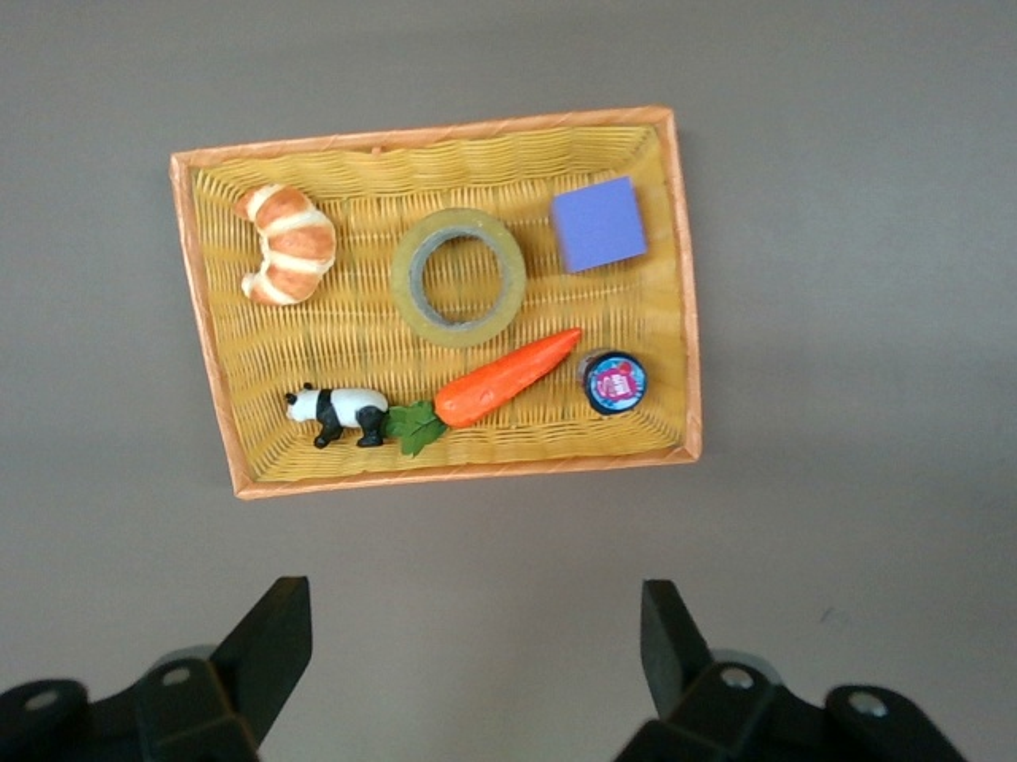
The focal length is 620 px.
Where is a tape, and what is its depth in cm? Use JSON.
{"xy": [442, 226], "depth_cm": 49.1}
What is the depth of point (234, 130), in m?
0.530
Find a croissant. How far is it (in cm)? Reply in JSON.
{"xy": [297, 234], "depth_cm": 49.3}
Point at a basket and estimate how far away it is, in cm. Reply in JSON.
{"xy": [375, 181], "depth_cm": 51.8}
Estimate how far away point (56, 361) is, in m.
0.559
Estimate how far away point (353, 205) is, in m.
0.539
